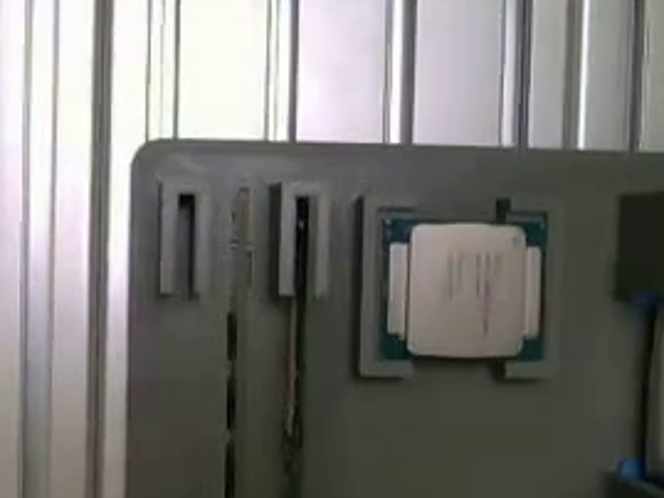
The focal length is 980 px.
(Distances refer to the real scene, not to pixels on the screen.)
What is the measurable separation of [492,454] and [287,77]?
143 mm

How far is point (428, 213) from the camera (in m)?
0.324

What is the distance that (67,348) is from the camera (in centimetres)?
31.2

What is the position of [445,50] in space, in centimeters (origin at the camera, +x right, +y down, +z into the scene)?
(3.7, -6.6, 34.2)

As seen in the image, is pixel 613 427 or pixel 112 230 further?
pixel 613 427

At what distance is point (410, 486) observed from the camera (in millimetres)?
327

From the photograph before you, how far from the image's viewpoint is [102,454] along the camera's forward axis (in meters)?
0.314

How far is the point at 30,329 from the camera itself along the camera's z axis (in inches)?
12.27

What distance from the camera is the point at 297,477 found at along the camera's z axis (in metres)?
0.317

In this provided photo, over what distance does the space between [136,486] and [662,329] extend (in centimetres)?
17.8

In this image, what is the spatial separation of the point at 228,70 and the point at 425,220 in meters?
0.081

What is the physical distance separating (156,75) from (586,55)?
146 millimetres

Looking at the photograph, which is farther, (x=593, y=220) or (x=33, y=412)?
(x=593, y=220)

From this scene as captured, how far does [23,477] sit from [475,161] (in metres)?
0.183

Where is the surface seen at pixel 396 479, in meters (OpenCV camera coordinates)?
(0.021, 0.077, 0.326)

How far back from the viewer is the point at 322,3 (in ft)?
1.095

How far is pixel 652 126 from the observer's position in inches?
14.06

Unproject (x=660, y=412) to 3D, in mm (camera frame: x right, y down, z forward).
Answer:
(104, 53, 332)

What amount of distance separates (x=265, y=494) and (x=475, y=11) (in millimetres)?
176

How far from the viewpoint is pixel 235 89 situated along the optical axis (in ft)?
1.070

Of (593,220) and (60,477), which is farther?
(593,220)
